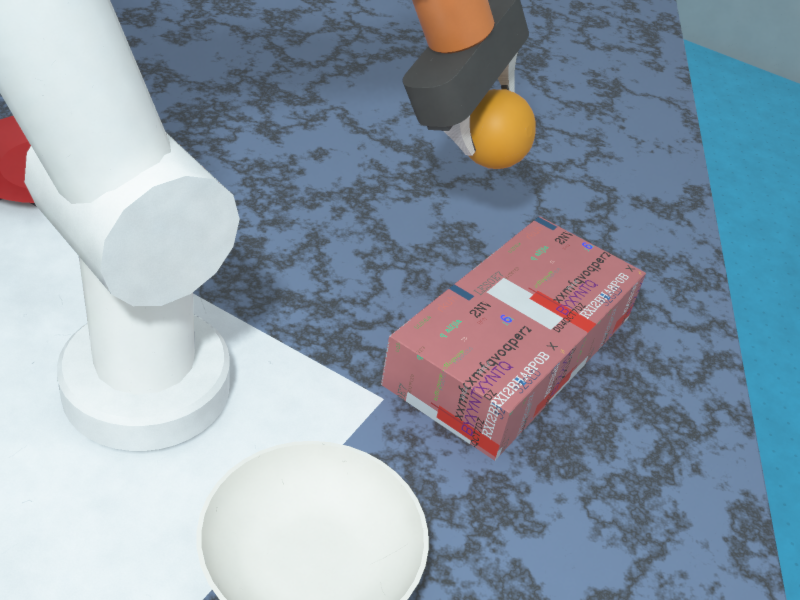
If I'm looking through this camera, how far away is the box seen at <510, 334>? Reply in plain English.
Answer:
Somewhere near 0.705 m.
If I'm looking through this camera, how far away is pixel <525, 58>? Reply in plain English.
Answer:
Somewhere near 1.186 m.
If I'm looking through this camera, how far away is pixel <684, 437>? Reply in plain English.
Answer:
Somewhere near 0.724 m.
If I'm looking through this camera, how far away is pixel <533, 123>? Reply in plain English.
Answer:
Somewhere near 0.771 m.
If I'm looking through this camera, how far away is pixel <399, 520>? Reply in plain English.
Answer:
Somewhere near 0.608 m.
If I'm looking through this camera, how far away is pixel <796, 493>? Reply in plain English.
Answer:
Somewhere near 1.710 m.
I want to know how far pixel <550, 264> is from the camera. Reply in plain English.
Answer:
Its depth is about 0.778 m.
